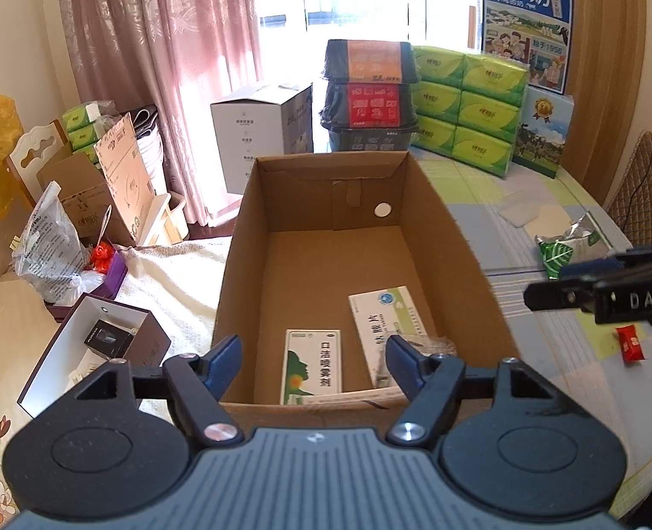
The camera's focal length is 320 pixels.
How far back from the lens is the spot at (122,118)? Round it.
0.93 meters
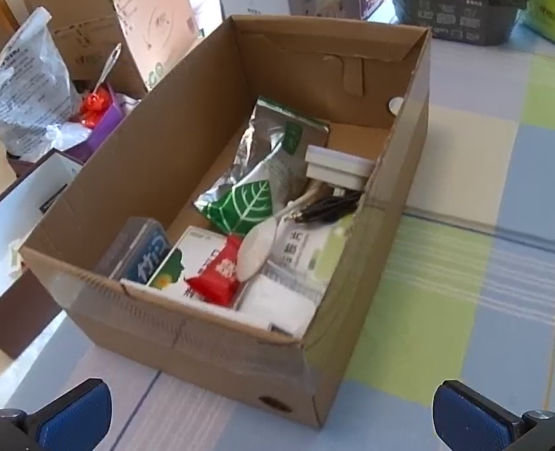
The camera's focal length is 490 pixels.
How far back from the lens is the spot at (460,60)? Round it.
0.60 meters
